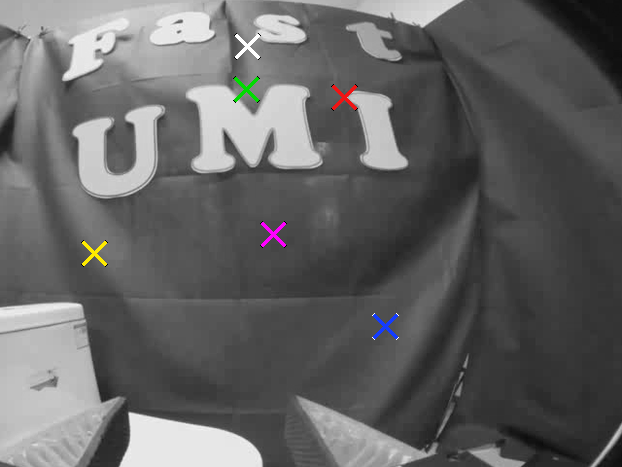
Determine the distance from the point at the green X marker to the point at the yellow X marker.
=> 68.5 centimetres
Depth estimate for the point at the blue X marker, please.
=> 84.3 centimetres
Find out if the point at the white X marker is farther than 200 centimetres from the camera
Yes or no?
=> no
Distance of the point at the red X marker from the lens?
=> 87.6 centimetres
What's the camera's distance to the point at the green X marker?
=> 81.9 centimetres
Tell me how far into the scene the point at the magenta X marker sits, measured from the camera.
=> 80.9 centimetres
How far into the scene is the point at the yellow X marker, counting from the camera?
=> 71.9 centimetres
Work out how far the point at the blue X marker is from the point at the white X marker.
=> 104.0 centimetres
